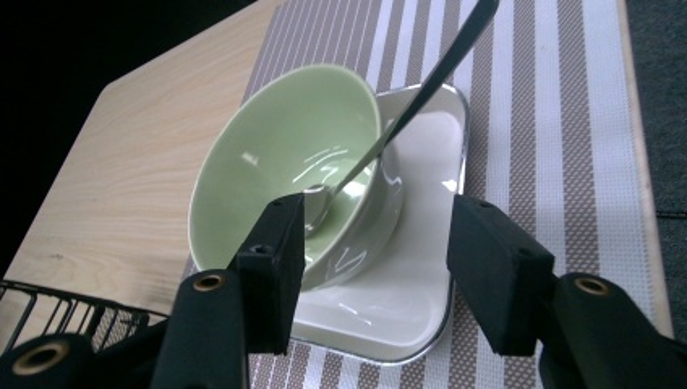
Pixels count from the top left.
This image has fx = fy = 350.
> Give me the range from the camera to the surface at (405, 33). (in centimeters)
approximately 26.0cm
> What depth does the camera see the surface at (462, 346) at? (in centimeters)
approximately 15.6cm
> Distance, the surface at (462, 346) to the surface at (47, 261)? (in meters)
approximately 0.573m
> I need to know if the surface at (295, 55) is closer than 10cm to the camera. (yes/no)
no
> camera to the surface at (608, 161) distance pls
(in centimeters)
approximately 15.2cm
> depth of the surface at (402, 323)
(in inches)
approximately 6.8in
